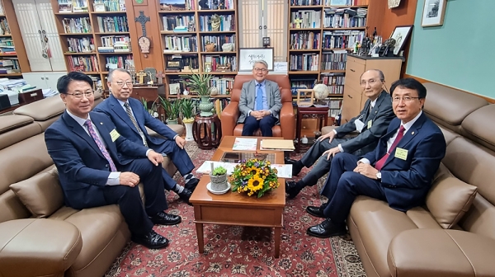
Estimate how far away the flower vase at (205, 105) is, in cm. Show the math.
Edges: (206, 95), (206, 116)
True size ≈ 27.0 cm
Apparent size = 116 - 95 = 21 px
Focal length ≈ 280 px
Depth = focal length * true size / apparent size = 280 * 27.0 / 21 = 360.0 cm
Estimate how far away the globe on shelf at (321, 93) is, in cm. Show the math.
Edges: (321, 83), (321, 100)
True size ≈ 22.5 cm
Apparent size = 100 - 83 = 17 px
Depth = focal length * true size / apparent size = 280 * 22.5 / 17 = 370.6 cm
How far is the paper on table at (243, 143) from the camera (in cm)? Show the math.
Edges: (233, 143), (256, 144)
True size ≈ 21.8 cm
Apparent size = sqrt((256 - 233)^2 + (144 - 143)^2) = 23 px
Depth = focal length * true size / apparent size = 280 * 21.8 / 23 = 265.4 cm
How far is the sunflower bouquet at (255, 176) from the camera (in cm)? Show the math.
Edges: (230, 177), (278, 177)
True size ≈ 30.1 cm
Apparent size = 278 - 230 = 48 px
Depth = focal length * true size / apparent size = 280 * 30.1 / 48 = 175.6 cm
